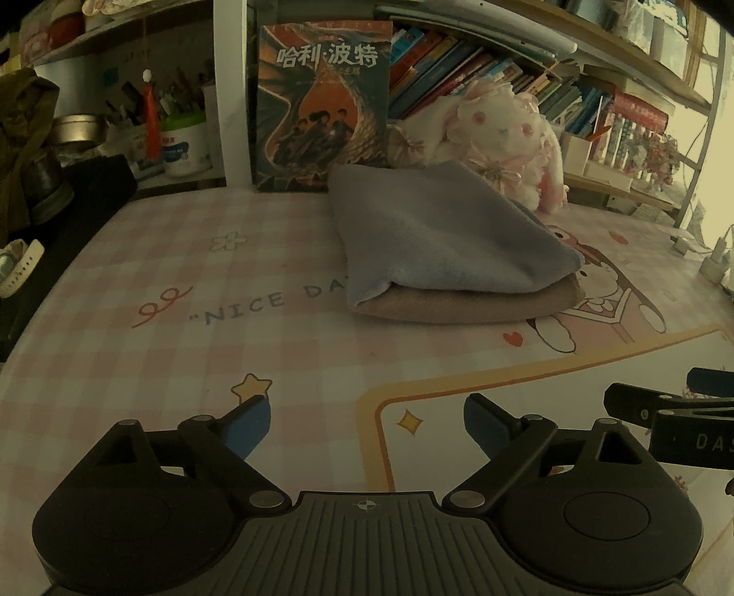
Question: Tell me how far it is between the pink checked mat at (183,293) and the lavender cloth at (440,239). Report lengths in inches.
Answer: 8.3 inches

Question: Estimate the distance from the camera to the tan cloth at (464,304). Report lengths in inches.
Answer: The depth is 9.3 inches.

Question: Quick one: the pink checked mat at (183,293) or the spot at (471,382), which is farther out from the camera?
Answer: The more distant is the pink checked mat at (183,293).

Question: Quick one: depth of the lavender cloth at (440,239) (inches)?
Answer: The camera is 9.2 inches from the lavender cloth at (440,239).

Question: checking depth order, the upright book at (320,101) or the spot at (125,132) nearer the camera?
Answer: It looks like the upright book at (320,101) is nearer.

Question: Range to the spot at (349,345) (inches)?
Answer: 9.0 inches from the camera.

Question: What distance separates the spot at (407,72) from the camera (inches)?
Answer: Somewhere near 15.9 inches.

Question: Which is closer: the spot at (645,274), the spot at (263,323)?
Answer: The nearer one is the spot at (263,323).

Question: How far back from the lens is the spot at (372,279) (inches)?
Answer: It's 8.5 inches away.

